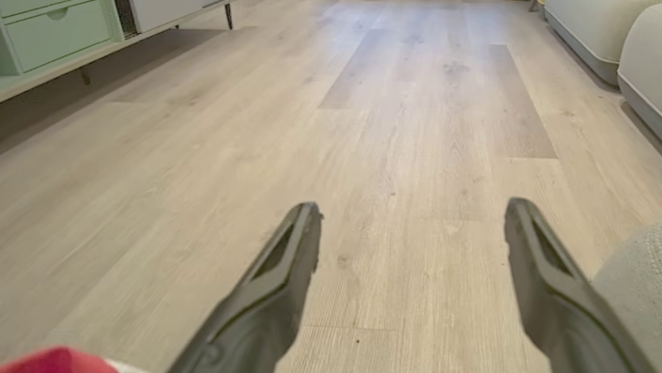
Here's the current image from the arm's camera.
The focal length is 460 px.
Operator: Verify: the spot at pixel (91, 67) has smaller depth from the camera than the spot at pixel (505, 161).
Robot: No.
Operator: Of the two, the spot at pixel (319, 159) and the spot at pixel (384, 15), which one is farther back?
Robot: The spot at pixel (384, 15).
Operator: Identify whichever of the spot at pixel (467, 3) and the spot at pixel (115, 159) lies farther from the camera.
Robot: The spot at pixel (467, 3).
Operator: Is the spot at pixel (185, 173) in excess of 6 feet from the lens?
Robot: No.
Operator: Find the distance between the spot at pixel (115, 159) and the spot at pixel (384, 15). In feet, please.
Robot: 6.9 feet.
